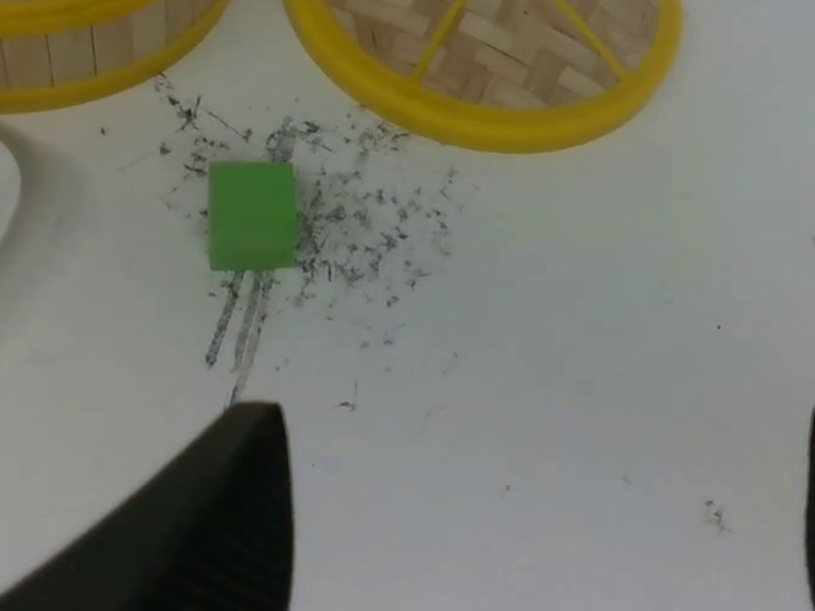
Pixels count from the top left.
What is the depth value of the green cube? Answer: 18.2 inches.
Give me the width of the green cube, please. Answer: 1.4 inches.
